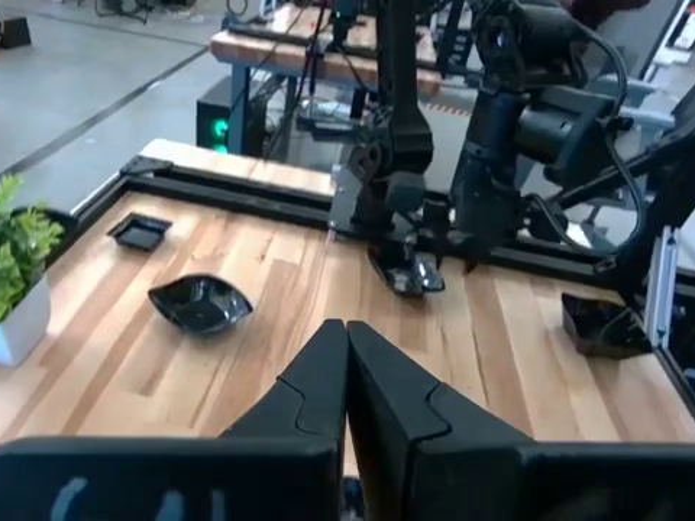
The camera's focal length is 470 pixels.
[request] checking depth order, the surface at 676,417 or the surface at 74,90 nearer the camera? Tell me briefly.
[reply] Going with the surface at 676,417.
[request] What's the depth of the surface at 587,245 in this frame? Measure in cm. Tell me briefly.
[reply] I'd say 77.2 cm.
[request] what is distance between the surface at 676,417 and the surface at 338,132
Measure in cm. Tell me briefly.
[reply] ~250.4 cm
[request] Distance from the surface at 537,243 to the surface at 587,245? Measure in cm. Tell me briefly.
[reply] Roughly 10.8 cm.
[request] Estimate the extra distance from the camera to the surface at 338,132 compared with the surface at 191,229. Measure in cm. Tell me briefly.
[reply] 217.8 cm behind.
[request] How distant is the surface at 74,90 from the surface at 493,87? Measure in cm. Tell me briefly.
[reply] roughly 362.1 cm
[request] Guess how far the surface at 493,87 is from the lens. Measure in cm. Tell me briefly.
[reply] Around 45.4 cm.
